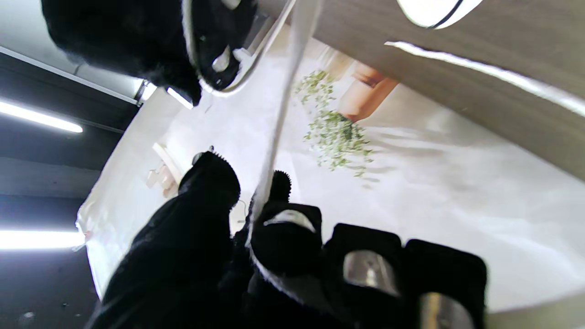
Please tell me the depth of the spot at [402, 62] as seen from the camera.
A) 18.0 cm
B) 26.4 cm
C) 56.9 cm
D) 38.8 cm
D
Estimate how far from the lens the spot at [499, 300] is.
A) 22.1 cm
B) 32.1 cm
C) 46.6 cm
B
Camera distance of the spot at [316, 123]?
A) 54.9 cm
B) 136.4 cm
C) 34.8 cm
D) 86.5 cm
A
